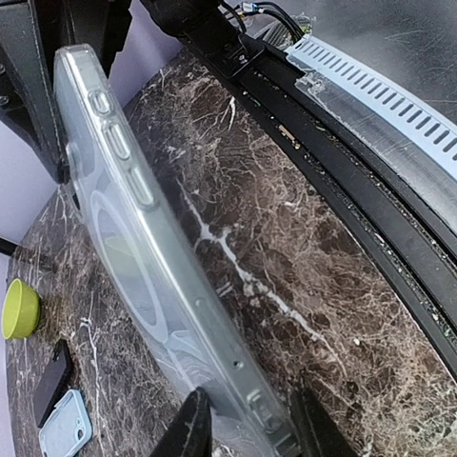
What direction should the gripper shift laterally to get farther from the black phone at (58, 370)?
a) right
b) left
a) right
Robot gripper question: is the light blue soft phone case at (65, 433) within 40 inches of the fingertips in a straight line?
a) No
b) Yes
b) Yes
